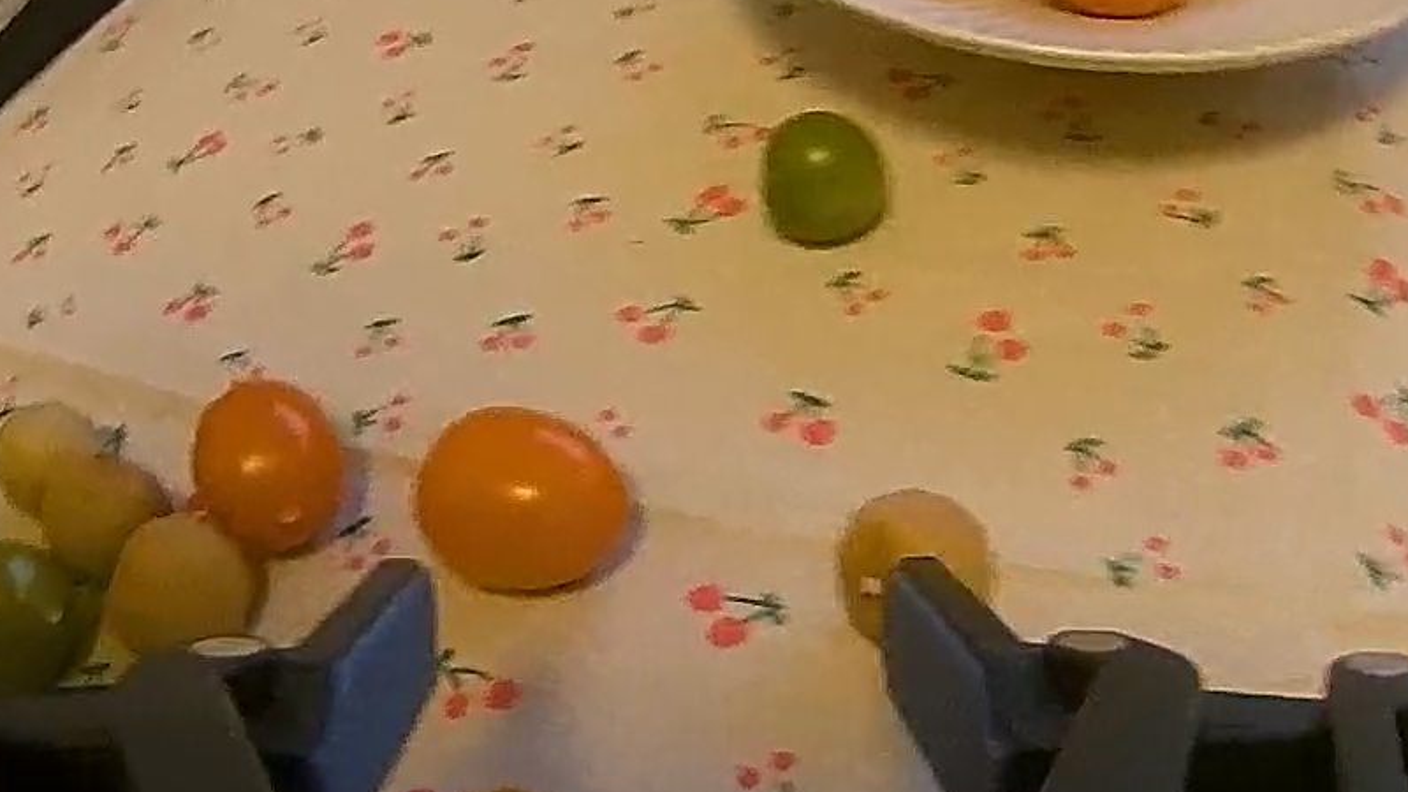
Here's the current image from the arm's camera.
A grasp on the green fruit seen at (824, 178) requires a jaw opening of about 2.7 cm.
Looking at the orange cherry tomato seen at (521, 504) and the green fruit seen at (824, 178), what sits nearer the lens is the orange cherry tomato.
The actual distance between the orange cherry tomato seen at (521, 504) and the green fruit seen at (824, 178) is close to 10.2 cm.
